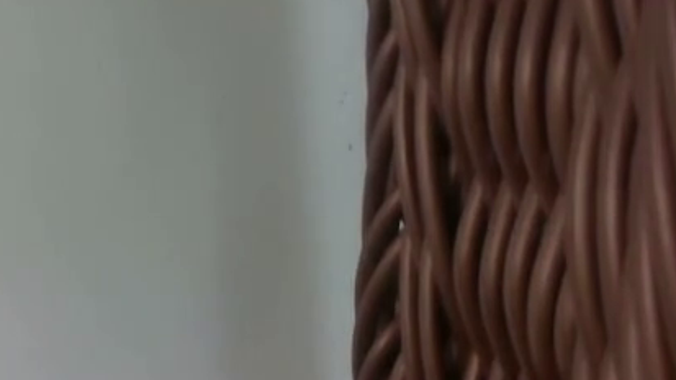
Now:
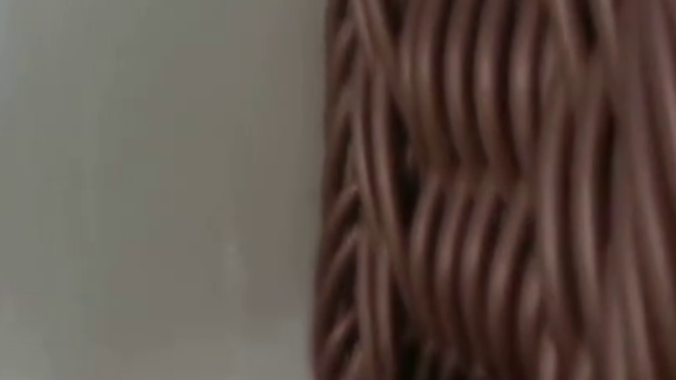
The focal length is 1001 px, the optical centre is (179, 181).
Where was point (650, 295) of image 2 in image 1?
moved
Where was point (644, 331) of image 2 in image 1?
moved
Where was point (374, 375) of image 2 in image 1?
on the gripper
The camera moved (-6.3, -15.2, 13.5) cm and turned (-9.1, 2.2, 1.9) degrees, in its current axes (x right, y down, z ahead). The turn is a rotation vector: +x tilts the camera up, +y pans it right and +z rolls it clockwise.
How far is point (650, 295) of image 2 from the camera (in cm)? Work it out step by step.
Same point in image 1: it moved, so can't triangulate
Depth by eye ≈ 9.3 cm
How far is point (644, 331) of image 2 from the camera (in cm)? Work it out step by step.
Same point in image 1: it moved, so can't triangulate
Depth by eye ≈ 9.3 cm
